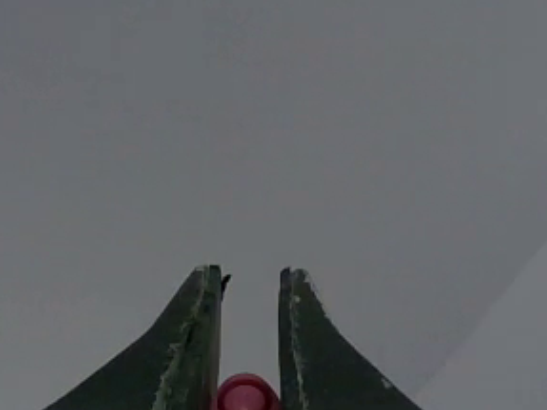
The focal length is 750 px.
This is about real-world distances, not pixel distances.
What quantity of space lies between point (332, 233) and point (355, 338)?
6.22 inches

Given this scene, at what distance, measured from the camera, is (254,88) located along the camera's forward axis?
571 mm

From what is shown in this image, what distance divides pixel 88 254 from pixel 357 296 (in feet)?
0.965

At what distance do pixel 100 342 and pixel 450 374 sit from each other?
0.455 m

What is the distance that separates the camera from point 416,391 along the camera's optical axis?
91.3cm

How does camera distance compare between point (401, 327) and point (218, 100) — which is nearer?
point (218, 100)

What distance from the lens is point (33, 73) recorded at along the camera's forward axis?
488 millimetres

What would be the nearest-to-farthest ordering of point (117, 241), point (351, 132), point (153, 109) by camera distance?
point (153, 109), point (117, 241), point (351, 132)

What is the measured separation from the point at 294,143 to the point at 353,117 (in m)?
0.057

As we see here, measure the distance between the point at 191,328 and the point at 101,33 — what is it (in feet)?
1.364

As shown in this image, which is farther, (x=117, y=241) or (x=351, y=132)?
(x=351, y=132)

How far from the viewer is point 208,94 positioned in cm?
55.6

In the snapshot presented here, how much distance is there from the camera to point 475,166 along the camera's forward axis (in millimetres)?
732

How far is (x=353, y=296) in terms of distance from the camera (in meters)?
0.759

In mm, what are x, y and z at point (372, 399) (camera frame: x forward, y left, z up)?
(87, -12, -22)

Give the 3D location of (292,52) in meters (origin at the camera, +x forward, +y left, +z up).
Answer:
(0.567, -0.015, 0.118)

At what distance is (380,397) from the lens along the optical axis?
3.44 inches

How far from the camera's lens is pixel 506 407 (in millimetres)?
841

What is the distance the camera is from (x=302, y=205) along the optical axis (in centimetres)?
66.0

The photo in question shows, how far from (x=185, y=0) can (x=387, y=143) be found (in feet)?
0.794

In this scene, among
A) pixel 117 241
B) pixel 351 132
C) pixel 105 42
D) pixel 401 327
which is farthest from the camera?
pixel 401 327

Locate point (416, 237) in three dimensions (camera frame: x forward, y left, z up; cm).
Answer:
(75.2, -14.5, -3.2)

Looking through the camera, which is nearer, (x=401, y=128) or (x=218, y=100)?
(x=218, y=100)
